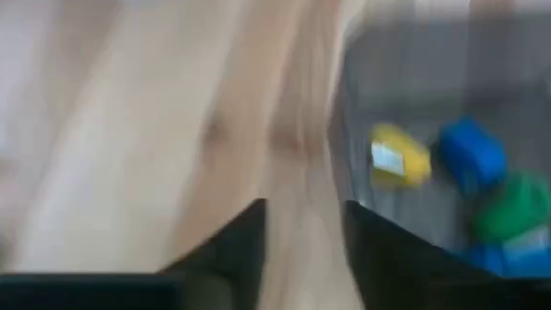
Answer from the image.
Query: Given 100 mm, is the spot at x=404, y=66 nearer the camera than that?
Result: no
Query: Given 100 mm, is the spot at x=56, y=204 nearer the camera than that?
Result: no
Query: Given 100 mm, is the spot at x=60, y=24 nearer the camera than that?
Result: no
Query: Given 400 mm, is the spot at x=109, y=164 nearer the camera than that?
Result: yes
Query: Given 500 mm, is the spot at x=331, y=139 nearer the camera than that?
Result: yes
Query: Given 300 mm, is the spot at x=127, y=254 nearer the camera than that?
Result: yes
